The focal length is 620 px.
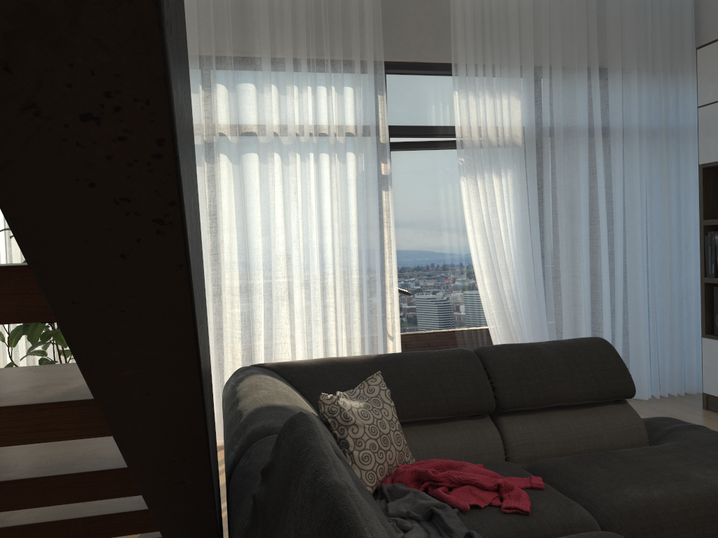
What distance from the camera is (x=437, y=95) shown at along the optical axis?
176 inches

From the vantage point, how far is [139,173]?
0.34 meters

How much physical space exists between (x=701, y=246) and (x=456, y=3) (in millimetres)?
2363

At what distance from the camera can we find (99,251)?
39 centimetres

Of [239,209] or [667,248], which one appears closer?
[239,209]

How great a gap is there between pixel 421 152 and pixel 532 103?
851mm

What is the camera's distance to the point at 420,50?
4.30 meters

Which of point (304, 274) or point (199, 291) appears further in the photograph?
point (304, 274)

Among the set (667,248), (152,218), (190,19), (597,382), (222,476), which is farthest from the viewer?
(667,248)

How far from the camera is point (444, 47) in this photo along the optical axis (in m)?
4.34

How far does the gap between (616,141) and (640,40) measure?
0.76 meters

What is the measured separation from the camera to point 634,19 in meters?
4.46

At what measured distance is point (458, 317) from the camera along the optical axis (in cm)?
467

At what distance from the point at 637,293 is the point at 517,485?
3035 mm

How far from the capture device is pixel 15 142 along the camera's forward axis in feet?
1.01

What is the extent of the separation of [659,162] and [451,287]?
70.3 inches

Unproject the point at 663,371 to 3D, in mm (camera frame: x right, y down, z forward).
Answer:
(2268, 765, 4629)

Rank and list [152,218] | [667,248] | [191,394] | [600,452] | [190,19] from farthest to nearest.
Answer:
[667,248] → [190,19] → [600,452] → [191,394] → [152,218]

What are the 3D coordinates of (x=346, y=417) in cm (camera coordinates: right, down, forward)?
(-4, 50, 211)

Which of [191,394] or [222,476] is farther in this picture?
[222,476]

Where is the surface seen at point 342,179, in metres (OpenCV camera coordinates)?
(-0.11, -0.58, 4.02)

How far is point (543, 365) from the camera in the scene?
263 centimetres

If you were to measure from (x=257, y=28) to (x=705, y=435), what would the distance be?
3281 mm
